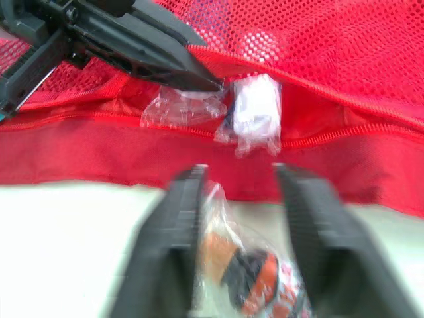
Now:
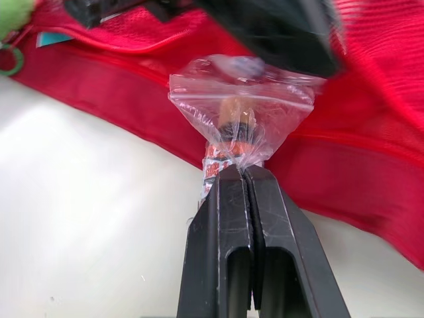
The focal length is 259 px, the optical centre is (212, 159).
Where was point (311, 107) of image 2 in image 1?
moved
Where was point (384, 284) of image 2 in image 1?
out of view
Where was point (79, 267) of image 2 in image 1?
out of view
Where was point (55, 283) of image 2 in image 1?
out of view
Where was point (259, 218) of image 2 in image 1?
on the gripper
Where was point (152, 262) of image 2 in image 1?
out of view
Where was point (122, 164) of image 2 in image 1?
[21, 247]
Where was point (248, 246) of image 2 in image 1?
on the gripper
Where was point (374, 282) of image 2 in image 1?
out of view
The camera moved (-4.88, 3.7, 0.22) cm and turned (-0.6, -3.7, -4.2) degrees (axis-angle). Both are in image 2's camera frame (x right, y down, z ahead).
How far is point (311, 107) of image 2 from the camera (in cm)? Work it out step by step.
In image 1: it moved, so can't triangulate
Estimated depth: about 10.7 cm
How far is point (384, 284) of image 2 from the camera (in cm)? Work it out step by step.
In image 1: out of view, so can't triangulate
Estimated depth: about 10.4 cm
